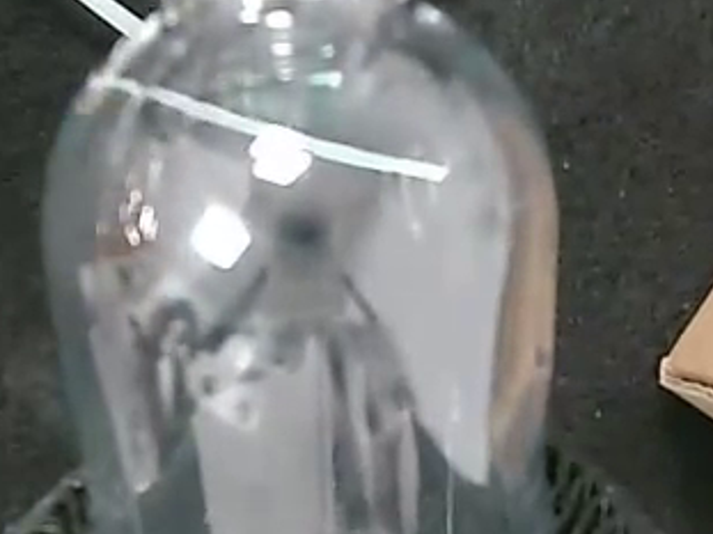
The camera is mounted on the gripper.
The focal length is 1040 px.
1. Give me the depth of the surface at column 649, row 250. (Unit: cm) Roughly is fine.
About 16 cm.
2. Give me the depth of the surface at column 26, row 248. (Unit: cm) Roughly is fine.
About 16 cm.
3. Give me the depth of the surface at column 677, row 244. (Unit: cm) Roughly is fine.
About 16 cm.
